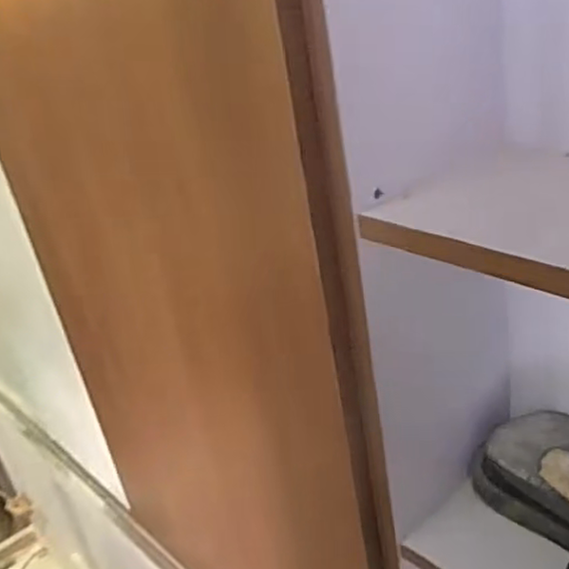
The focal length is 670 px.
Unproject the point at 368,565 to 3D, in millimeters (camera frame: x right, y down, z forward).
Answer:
(89, 288, 677)

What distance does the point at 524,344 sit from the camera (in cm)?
68.6

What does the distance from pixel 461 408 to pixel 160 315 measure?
382 mm

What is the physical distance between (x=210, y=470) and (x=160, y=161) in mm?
456

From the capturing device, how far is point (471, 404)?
70.4 cm

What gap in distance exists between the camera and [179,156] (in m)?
0.647

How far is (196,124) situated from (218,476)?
0.508m

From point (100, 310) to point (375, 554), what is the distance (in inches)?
21.01

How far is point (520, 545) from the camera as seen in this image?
0.834m

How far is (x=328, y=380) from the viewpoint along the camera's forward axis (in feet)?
1.927

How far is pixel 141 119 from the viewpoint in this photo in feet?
2.239

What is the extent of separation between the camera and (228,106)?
0.552 metres

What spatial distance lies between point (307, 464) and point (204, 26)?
0.422 metres

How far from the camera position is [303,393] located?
641mm

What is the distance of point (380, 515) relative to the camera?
644 millimetres

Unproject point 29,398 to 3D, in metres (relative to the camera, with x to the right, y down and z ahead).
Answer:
(-0.541, 0.253, 1.606)

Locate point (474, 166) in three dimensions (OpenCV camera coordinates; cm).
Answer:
(16.1, -9.9, 54.2)

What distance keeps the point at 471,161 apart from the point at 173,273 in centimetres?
36.5
